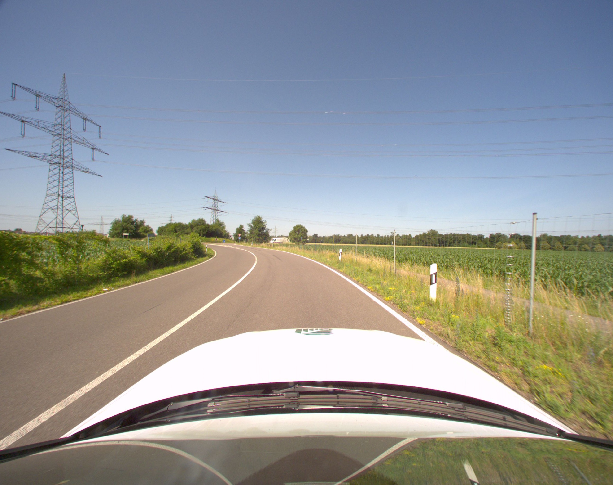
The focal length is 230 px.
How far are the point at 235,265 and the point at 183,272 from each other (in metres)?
3.46

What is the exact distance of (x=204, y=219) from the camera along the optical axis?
72.4m

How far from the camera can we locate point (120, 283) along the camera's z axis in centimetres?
943

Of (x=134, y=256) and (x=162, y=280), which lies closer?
(x=162, y=280)

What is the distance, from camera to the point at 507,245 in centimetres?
412

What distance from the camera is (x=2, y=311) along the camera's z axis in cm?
581

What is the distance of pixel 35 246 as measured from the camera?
7305 mm

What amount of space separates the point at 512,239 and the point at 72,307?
10.2 metres

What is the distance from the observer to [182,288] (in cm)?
827

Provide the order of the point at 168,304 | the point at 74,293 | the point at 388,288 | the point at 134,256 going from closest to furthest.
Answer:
the point at 168,304
the point at 388,288
the point at 74,293
the point at 134,256

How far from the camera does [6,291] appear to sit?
6507mm

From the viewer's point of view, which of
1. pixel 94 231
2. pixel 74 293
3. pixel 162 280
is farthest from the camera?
pixel 94 231

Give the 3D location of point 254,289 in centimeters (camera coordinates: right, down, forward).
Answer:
(-185, 157, 756)

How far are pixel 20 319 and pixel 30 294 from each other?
2915 mm

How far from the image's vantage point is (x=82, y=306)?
20.4ft

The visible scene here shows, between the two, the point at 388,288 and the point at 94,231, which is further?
the point at 94,231

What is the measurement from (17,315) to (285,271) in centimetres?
865

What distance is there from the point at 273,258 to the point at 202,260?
19.9 ft

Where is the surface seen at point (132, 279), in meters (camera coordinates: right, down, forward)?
(-7.73, 1.64, 9.95)

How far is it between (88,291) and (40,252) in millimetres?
1797

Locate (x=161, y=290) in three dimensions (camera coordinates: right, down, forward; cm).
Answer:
(-511, 168, 787)

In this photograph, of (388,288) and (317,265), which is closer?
(388,288)

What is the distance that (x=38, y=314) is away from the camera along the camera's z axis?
5550 millimetres
